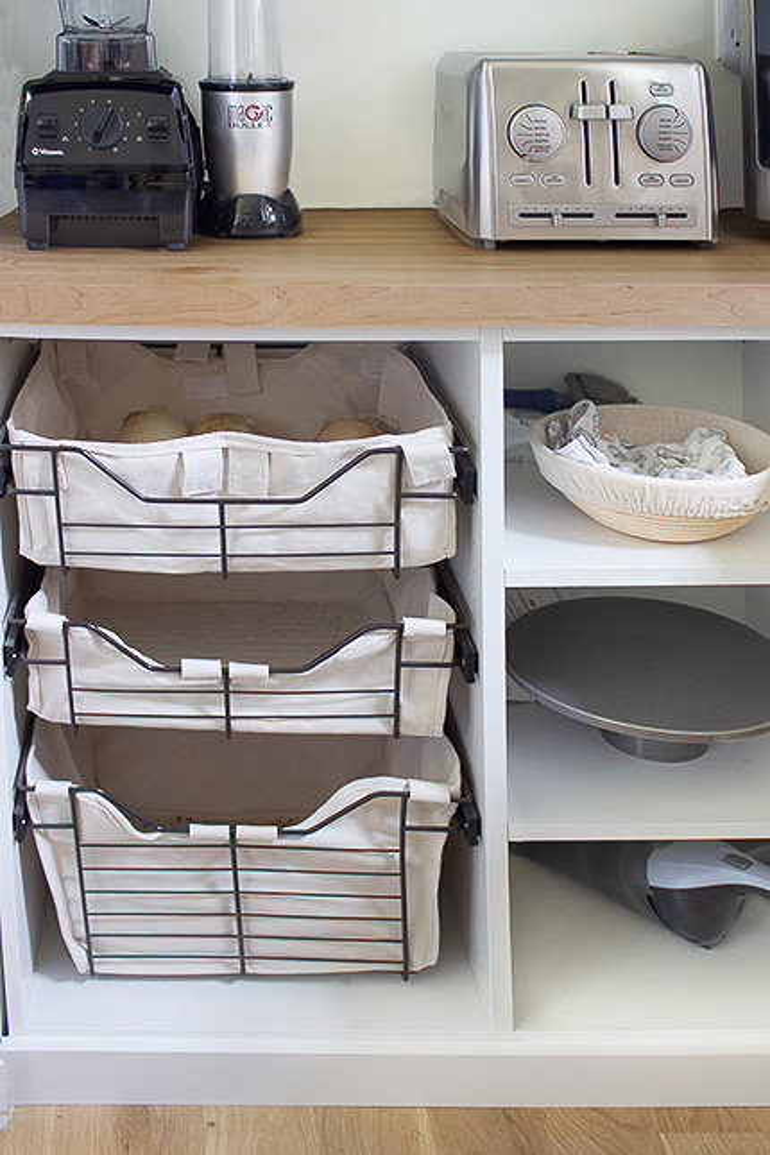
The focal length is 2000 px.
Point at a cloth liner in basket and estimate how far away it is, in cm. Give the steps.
Pixel: (230, 462)
Edges: (11, 455), (452, 466)
Size in pixels = √((452 − 11)² + (466 − 455)²) = 441 px
True size ≈ 42.6 cm
Depth = focal length × true size ÷ size in pixels = 2000 × 42.6 ÷ 441 = 193.2 cm
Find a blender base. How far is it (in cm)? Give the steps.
Pixel: (249, 215)
Edges: (199, 217), (301, 215)
Size in pixels = √((301 − 199)² + (217 − 215)²) = 102 px
True size ≈ 10.7 cm
Depth = focal length × true size ÷ size in pixels = 2000 × 10.7 ÷ 102 = 209.8 cm
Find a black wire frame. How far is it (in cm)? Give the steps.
Pixel: (242, 896)
Edges: (17, 835), (432, 881)
Size in pixels = √((432 − 17)² + (881 − 835)²) = 418 px
True size ≈ 43.5 cm
Depth = focal length × true size ÷ size in pixels = 2000 × 43.5 ÷ 418 = 208.1 cm
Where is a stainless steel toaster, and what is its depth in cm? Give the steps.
Pixel: (573, 149)
Edges: (437, 138), (713, 156)
Size in pixels = √((713 − 437)² + (156 − 138)²) = 277 px
True size ≈ 28.1 cm
Depth = focal length × true size ÷ size in pixels = 2000 × 28.1 ÷ 277 = 202.9 cm
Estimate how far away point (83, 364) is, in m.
2.220
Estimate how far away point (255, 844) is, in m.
2.038
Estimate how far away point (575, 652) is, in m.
2.174
